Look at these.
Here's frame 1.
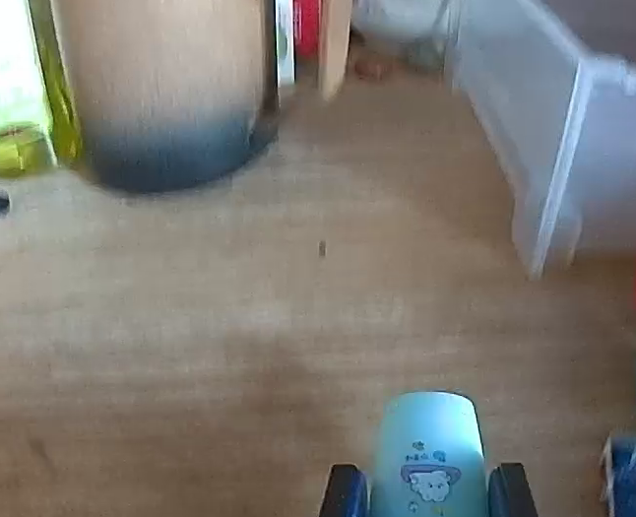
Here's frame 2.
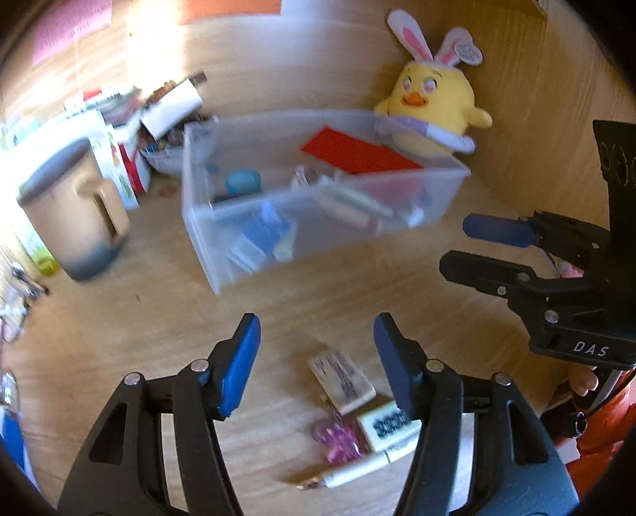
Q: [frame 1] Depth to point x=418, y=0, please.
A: ~11.4 inches
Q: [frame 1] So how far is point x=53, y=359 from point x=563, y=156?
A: ~6.6 inches
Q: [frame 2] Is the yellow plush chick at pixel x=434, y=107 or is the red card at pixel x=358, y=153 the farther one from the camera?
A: the yellow plush chick
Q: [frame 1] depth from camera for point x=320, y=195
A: ~9.2 inches
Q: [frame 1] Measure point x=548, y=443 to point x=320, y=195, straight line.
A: ~5.1 inches
